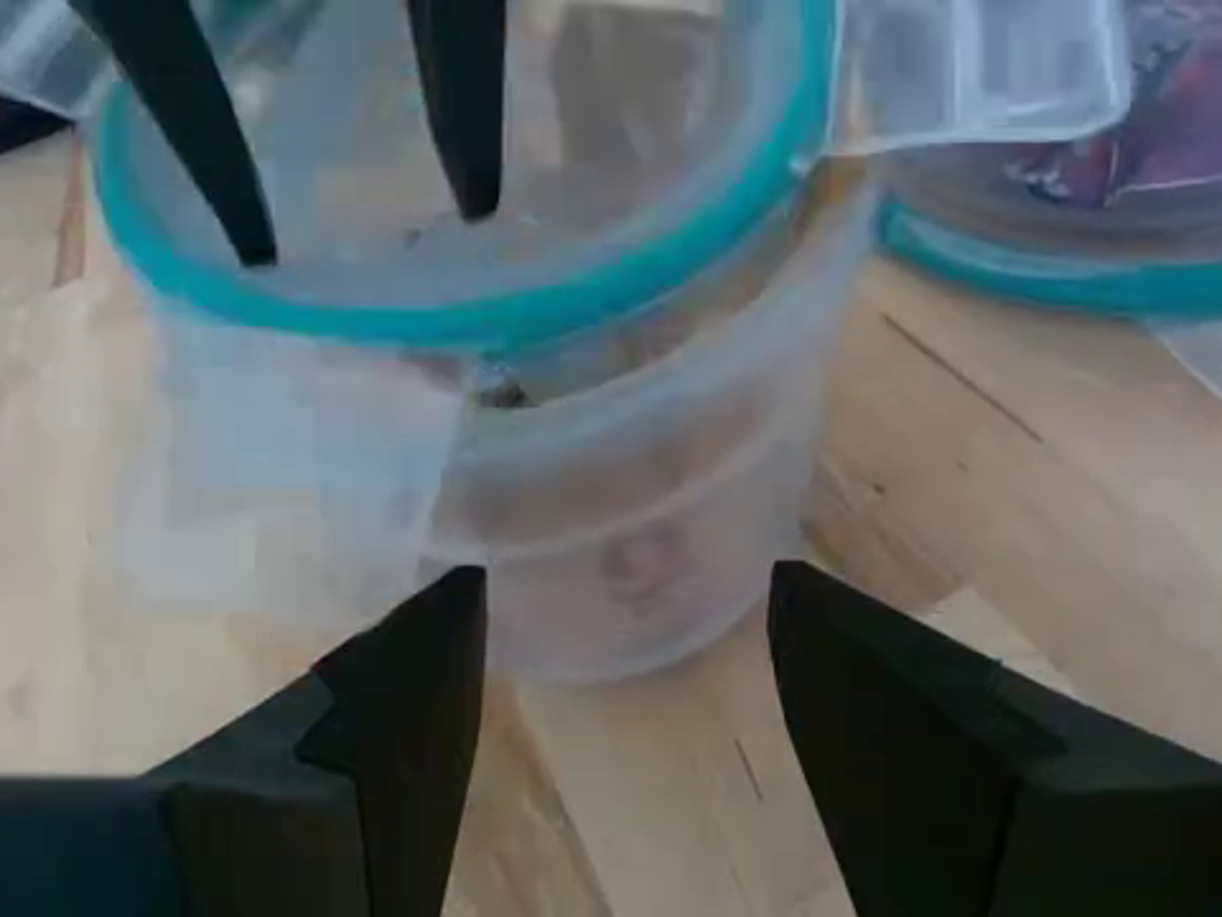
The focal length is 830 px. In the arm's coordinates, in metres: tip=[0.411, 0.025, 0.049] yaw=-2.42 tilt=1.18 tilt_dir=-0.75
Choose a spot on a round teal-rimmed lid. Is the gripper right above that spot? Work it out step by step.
Round teal-rimmed lid: pixel (512, 306)
Spot straight below the gripper: (684, 782)
Error right in the image: about -0.006 m
Error up in the image: about 0.010 m
Image right, in the arm's axes = (cos(yaw), sin(yaw)) = (cos(-2.42), sin(-2.42)) = (-0.751, -0.661)
Image up, in the arm's axes = (-sin(yaw), cos(yaw)) = (0.661, -0.751)
Move = error right * image right + error up * image up = -0.006 * (-0.751, -0.661) + 0.010 * (0.661, -0.751) = (0.011, -0.004) m
Goal = tip + move = (0.411, 0.025) + (0.011, -0.004) = (0.422, 0.021) m
Distance to move = sqrt(0.011^2 + (-0.004)^2) = 0.012 m
Lined up (within 0.02 m)? 0.012 < 0.02, so yes
